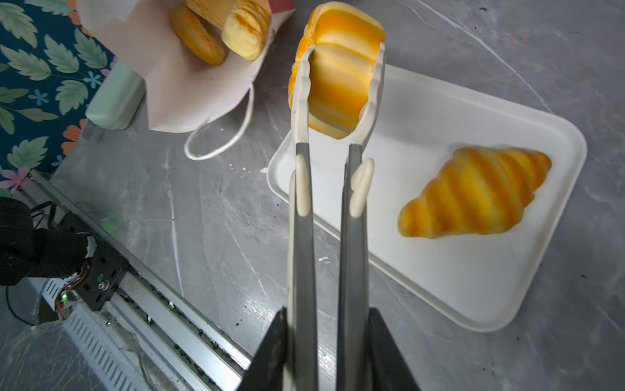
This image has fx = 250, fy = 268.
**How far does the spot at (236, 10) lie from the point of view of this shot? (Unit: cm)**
33.0 centimeters

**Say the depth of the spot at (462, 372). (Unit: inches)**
8.8 inches

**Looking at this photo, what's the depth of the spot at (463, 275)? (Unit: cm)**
23.9 centimeters

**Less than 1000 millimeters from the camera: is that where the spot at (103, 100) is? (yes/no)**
yes

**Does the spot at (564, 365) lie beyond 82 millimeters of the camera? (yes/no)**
yes

